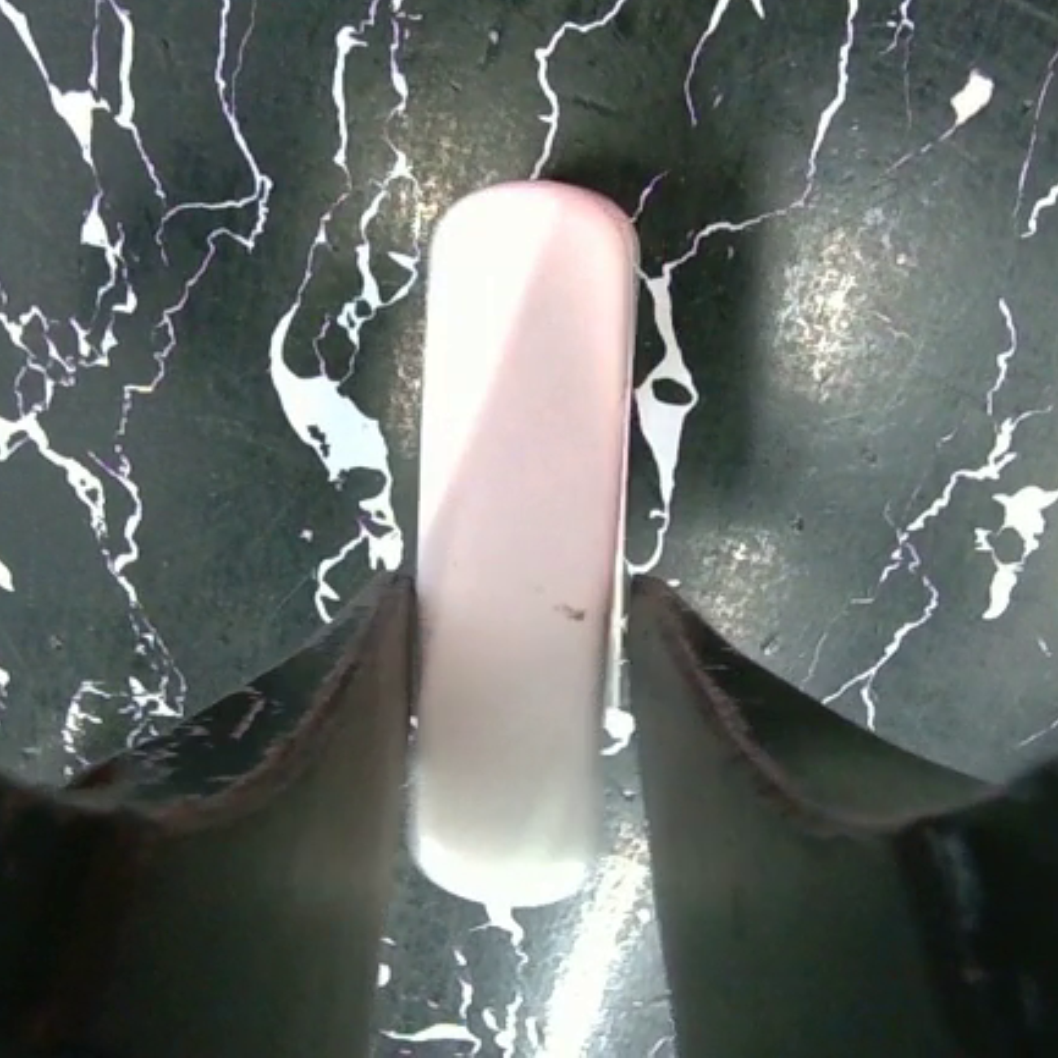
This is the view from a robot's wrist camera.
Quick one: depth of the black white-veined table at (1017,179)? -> around 15.1 cm
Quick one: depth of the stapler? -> around 13.5 cm
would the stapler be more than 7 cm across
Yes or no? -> no
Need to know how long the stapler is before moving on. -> around 10.7 cm
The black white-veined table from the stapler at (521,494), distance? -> around 9.4 cm
